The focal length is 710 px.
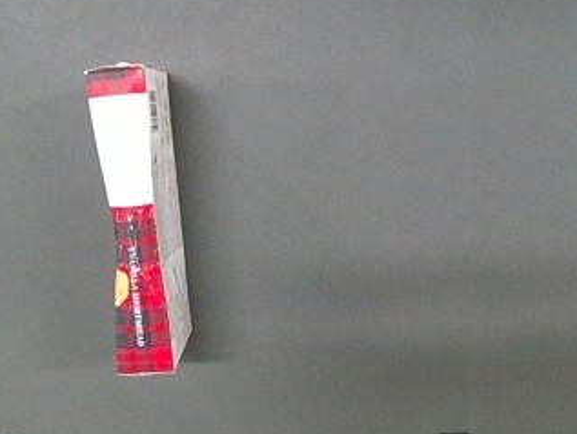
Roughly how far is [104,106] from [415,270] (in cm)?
26.1

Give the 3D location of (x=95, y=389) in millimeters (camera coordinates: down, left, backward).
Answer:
(137, 154, -560)

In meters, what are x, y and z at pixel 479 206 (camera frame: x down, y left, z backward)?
(-0.008, -0.144, -0.536)

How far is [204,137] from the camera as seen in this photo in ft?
1.721

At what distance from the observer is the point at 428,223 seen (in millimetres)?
538

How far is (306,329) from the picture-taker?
553mm

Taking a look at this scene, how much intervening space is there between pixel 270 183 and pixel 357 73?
0.103 metres

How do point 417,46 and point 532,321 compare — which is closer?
point 417,46

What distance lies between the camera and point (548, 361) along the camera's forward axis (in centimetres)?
56.1

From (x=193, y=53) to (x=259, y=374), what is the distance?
25.2 cm

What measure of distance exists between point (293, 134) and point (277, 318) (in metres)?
0.143

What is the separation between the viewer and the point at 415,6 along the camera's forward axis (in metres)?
0.508

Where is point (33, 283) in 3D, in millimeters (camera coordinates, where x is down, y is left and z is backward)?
(52, 198, -544)

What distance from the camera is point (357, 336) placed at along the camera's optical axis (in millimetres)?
555

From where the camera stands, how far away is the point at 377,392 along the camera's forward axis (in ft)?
1.854

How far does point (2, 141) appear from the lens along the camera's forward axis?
522 millimetres

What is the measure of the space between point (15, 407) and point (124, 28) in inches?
12.22

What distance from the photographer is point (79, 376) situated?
21.94 inches

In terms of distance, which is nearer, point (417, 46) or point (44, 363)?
point (417, 46)

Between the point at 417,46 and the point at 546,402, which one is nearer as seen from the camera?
the point at 417,46

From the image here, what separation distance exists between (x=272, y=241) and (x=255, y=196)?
0.122ft
